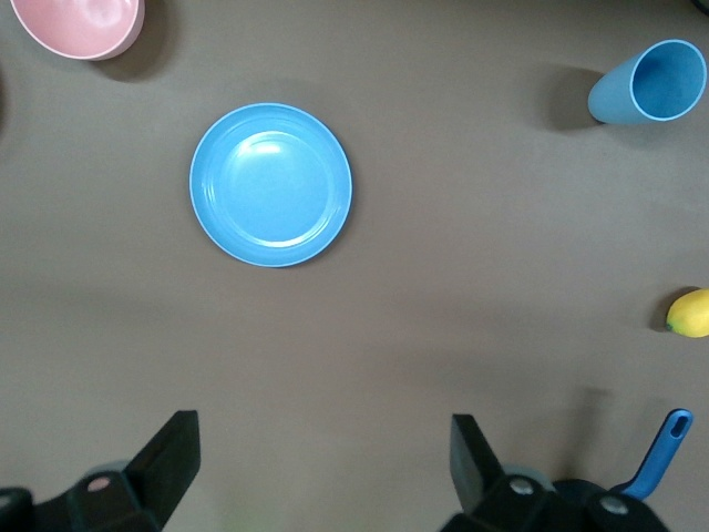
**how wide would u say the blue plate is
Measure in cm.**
roughly 20.3 cm

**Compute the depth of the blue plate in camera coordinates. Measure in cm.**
roughly 54.1 cm

